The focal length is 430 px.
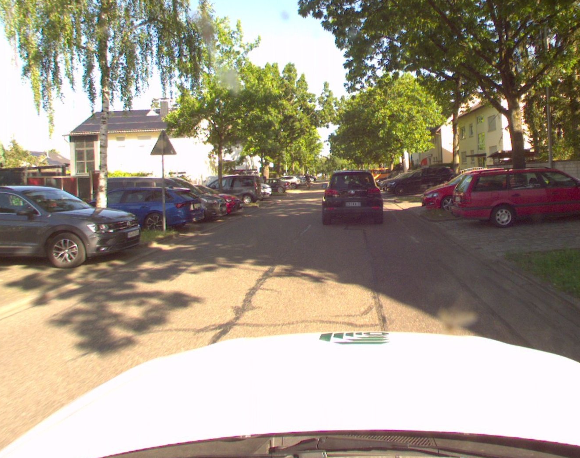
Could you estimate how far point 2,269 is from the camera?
10.1 m

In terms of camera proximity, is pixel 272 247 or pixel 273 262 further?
pixel 272 247

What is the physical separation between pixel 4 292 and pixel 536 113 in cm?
1990

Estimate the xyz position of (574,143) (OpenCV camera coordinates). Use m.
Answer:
(10.99, -3.18, 14.78)

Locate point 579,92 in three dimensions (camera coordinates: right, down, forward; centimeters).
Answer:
(1145, -522, 1487)

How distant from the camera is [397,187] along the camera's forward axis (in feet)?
86.3

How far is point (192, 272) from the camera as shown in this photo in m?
8.14

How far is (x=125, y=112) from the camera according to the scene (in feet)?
43.0

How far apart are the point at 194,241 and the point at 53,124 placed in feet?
15.4

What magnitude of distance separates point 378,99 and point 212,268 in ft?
111

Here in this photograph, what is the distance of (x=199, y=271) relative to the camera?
27.0 feet

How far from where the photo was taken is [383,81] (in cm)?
2160

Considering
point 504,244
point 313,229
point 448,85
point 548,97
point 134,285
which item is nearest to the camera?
point 134,285

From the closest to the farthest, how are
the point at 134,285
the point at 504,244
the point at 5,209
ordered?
the point at 134,285 < the point at 504,244 < the point at 5,209

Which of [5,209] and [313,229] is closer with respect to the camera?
[5,209]

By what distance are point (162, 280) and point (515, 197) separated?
8.32 m

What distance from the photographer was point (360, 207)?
1176cm

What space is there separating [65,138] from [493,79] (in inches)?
1602

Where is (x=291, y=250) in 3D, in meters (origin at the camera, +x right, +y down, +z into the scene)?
(0.11, 0.42, 9.27)

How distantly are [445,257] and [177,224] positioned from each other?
8800 millimetres

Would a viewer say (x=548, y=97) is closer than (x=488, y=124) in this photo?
Yes

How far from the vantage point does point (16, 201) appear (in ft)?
31.2

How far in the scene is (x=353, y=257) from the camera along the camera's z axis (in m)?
8.11
